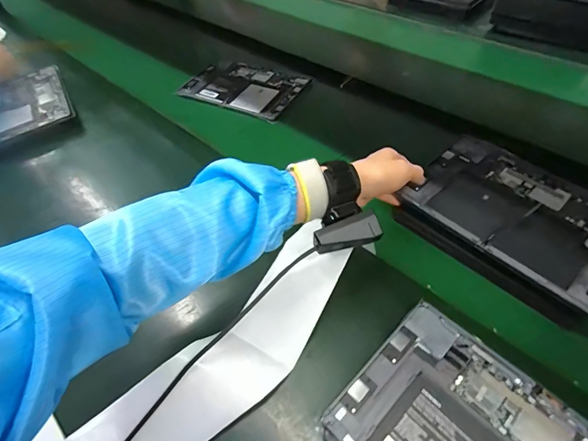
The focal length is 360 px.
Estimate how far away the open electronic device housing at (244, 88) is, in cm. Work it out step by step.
Endpoints: (176, 93), (311, 79)
Actual span ≈ 29.5 cm
Span in the image = √((311 − 176)² + (93 − 79)²) = 136 px
Depth = focal length × actual span / span in the image = 360 × 29.5 / 136 = 78.1 cm
